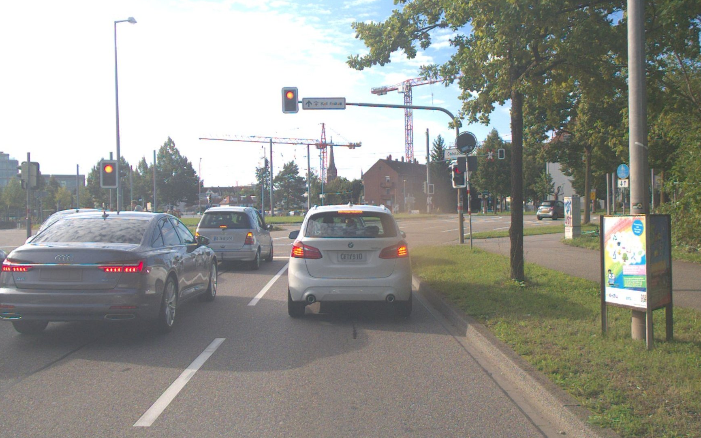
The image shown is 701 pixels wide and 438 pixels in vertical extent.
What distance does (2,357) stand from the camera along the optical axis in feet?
23.0

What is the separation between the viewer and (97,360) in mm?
6838

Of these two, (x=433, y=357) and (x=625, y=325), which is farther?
(x=625, y=325)

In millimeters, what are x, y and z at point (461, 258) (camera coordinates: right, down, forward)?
(2840, 969, 16709)

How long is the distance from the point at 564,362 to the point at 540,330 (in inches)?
56.1

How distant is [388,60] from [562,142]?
24999 mm

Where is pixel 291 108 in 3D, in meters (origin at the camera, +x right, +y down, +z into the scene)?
(-2.37, -4.19, 26.10)

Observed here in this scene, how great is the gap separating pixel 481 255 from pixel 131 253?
1215cm

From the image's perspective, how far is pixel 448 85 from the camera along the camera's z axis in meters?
10.4

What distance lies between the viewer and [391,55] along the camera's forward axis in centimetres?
1301

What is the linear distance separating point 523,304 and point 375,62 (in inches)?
219

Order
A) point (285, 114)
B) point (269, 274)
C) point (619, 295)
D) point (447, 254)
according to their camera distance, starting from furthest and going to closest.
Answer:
point (285, 114), point (447, 254), point (269, 274), point (619, 295)

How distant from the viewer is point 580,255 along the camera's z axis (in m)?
17.1

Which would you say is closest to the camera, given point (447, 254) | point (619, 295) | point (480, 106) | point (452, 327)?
point (619, 295)

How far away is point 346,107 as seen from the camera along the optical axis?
26.5 metres

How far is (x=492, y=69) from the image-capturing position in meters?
10.7

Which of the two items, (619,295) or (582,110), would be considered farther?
(582,110)

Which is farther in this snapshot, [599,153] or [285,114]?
[599,153]

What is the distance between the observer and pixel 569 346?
21.0ft

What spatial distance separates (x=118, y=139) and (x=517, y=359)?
2673 centimetres

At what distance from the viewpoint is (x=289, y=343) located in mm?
7629

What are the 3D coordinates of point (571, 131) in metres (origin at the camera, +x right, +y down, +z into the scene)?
(12.36, -4.68, 36.55)

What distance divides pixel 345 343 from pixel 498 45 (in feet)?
15.6
